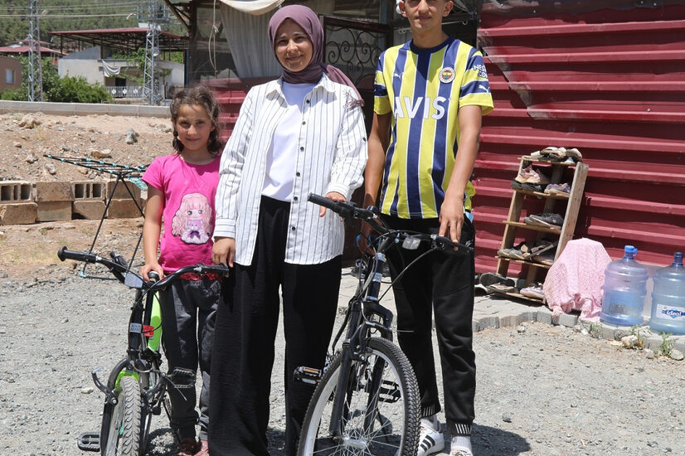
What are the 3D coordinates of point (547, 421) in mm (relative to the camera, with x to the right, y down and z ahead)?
(1061, 1001, 4223)

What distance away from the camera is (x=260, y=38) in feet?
30.8

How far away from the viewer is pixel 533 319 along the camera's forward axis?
6520mm

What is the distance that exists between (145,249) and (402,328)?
3.78 ft

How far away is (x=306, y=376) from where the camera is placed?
3160mm

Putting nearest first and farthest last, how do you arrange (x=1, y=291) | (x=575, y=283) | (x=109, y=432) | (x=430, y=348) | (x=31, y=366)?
1. (x=109, y=432)
2. (x=430, y=348)
3. (x=31, y=366)
4. (x=575, y=283)
5. (x=1, y=291)

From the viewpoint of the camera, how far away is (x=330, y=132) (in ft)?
10.4

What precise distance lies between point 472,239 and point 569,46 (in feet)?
13.9

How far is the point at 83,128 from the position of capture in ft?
55.6

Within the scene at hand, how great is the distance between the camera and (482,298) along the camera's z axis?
712 centimetres

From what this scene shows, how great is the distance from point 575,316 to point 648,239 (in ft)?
2.79

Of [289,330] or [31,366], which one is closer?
[289,330]

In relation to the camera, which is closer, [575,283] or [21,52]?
[575,283]

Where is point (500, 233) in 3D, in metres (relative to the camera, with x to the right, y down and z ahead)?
(1.45, 0.05, 7.44)

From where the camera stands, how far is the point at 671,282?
19.9ft

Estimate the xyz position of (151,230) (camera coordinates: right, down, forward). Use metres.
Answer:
(-0.84, 0.01, 3.53)

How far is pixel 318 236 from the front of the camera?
3.15 meters

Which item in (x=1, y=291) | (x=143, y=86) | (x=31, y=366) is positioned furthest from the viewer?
(x=143, y=86)

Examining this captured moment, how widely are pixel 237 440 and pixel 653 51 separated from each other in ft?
15.8

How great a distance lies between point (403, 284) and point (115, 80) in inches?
2844

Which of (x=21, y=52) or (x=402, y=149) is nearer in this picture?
(x=402, y=149)

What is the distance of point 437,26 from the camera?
10.6ft

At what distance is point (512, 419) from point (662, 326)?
88.5 inches
